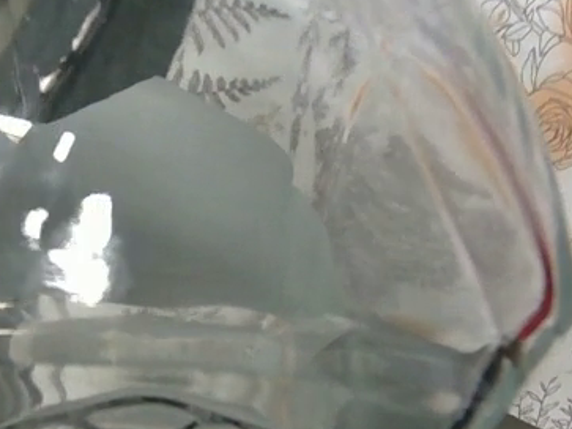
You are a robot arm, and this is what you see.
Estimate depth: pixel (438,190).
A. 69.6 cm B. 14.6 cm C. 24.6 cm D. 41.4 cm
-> C. 24.6 cm
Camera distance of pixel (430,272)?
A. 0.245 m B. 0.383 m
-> A. 0.245 m
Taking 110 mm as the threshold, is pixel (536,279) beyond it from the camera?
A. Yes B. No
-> A. Yes
